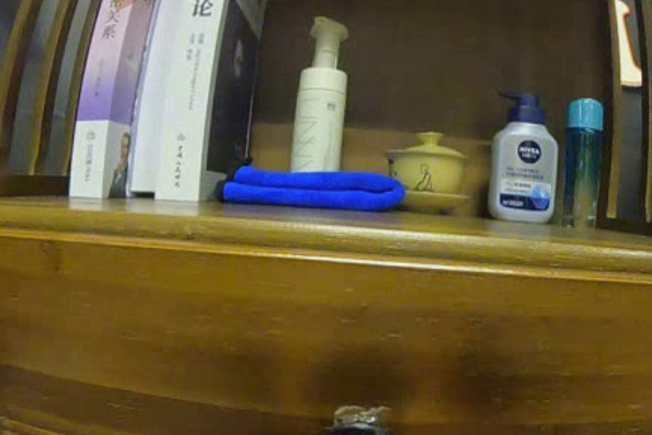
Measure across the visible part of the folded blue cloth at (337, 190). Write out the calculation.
Actual size: about 13.2 cm
Edges: (224, 185), (405, 194)
Size in the image = sqrt((405 - 224)^2 + (194 - 185)^2) = 181 px
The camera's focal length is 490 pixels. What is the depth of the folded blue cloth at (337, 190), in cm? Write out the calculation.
Depth = focal length * actual size / size in the image = 490 * 13.2 / 181 = 35.7 cm
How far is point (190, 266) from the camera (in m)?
0.17
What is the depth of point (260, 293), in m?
0.17
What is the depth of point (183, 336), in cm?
17.7
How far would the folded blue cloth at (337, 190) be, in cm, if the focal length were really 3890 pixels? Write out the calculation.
Depth = focal length * actual size / size in the image = 3890 * 13.2 / 181 = 283.7 cm
